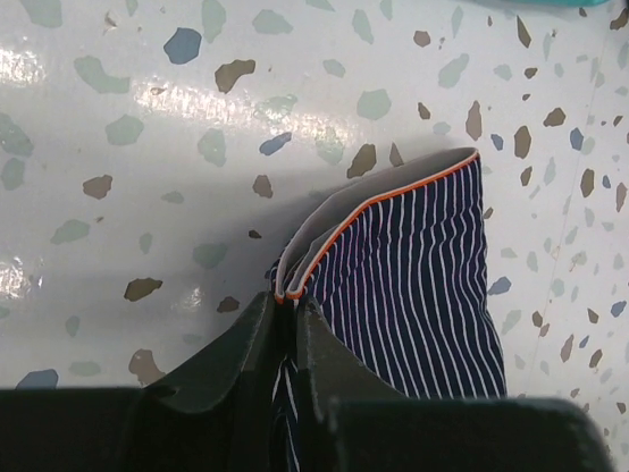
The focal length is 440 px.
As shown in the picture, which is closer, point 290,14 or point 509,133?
point 290,14

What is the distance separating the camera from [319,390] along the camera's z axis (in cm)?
7.2

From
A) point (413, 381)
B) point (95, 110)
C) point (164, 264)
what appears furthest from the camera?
point (413, 381)

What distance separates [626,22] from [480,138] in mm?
140

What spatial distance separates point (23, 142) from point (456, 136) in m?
0.20

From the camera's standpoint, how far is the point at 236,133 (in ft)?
0.61

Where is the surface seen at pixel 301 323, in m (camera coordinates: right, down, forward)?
(-0.003, 0.023, 0.115)

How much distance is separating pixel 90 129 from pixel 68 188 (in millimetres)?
24

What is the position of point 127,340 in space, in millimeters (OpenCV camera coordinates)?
(-78, 44, 184)

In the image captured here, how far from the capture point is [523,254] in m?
0.28

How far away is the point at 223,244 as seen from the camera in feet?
0.64

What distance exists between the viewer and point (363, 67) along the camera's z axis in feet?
0.68

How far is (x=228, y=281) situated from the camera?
0.651 feet

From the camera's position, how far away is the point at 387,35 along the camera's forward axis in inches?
8.25

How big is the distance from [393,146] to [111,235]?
0.449ft

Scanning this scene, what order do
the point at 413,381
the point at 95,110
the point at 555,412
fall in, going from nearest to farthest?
the point at 555,412
the point at 95,110
the point at 413,381

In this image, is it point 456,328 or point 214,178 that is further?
point 456,328

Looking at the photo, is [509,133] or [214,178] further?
[509,133]

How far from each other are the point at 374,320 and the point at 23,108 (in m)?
0.18

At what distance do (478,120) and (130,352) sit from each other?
0.21 meters

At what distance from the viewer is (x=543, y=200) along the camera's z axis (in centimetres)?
27.9

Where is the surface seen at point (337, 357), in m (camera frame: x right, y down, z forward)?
(0.005, 0.025, 0.091)

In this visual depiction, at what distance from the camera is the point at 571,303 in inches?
12.28
